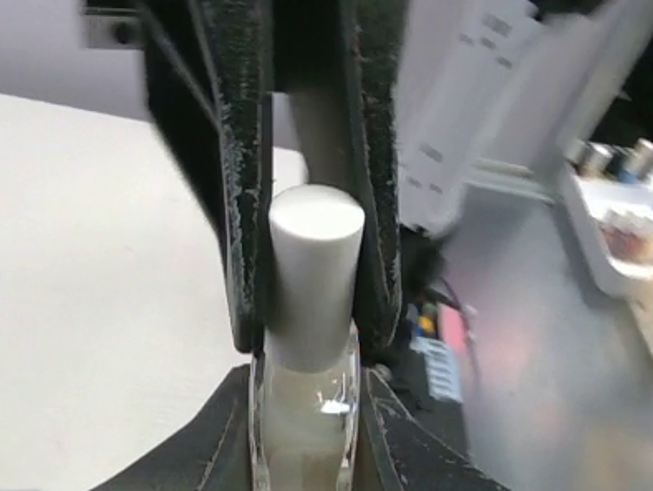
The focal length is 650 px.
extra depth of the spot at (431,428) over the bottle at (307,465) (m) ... 0.469
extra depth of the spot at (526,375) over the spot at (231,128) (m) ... 0.558
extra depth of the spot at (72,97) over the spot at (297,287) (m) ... 0.756
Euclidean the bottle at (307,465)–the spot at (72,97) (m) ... 0.846
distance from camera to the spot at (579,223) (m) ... 0.851
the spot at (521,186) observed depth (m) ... 0.909
